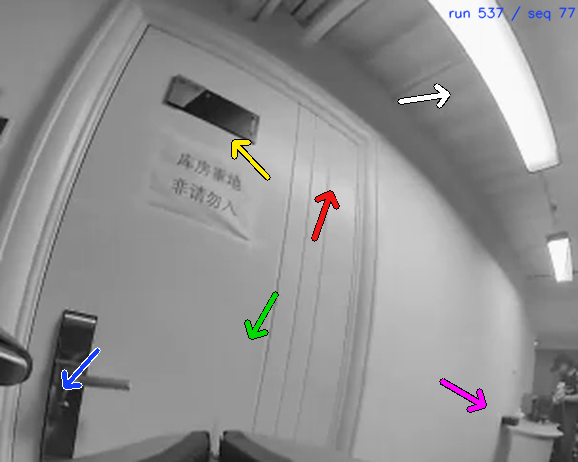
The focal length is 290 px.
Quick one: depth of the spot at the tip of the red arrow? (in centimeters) 107.4 centimetres
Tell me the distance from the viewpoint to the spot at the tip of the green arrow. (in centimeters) 72.1 centimetres
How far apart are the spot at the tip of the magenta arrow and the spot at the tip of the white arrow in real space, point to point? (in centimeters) 209.8 centimetres
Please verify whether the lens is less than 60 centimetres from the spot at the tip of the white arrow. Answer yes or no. No
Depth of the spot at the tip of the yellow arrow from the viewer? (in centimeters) 86.0 centimetres
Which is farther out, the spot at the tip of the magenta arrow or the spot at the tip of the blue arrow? The spot at the tip of the magenta arrow
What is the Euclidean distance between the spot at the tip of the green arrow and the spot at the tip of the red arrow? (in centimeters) 59.6 centimetres
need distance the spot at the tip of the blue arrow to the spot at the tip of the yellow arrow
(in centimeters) 77.9 centimetres
